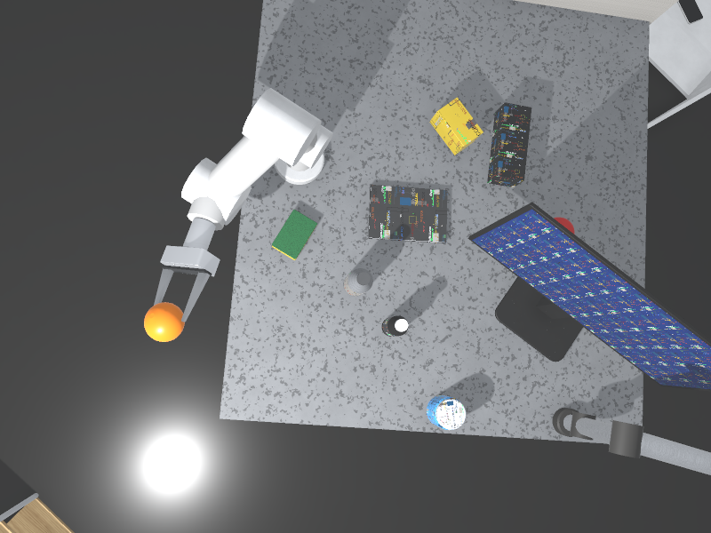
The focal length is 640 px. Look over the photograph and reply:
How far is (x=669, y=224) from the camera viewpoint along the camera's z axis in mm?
2547

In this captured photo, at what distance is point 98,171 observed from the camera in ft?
7.426

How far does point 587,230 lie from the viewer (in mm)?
1750

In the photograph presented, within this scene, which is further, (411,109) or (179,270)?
(411,109)

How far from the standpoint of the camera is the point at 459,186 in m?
1.714

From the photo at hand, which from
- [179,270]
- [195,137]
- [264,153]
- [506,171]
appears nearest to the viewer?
[264,153]

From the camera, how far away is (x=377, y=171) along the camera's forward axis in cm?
168.7

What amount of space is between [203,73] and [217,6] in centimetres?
26.7

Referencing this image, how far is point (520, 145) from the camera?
5.484ft

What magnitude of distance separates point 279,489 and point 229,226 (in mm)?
933

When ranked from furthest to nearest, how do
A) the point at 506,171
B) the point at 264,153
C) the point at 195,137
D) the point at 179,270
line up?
the point at 195,137 > the point at 506,171 > the point at 179,270 > the point at 264,153

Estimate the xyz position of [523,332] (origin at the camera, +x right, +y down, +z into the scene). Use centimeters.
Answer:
(43.8, 17.3, 167.8)

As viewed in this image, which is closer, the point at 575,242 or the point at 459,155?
the point at 575,242

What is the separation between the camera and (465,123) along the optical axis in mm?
1651

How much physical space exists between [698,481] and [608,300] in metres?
1.536

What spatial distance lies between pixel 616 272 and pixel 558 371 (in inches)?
22.12

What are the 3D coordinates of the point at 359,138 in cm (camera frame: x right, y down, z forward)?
(1.1, -33.8, 169.2)

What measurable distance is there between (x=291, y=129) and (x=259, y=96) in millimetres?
619

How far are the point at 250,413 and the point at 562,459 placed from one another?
4.407 feet

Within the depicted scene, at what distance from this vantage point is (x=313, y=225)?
1.617 meters

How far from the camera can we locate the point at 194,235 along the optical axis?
126.1 centimetres

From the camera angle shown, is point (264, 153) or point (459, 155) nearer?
point (264, 153)

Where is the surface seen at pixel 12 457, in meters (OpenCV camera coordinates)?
(-1.126, 0.629, 2.110)
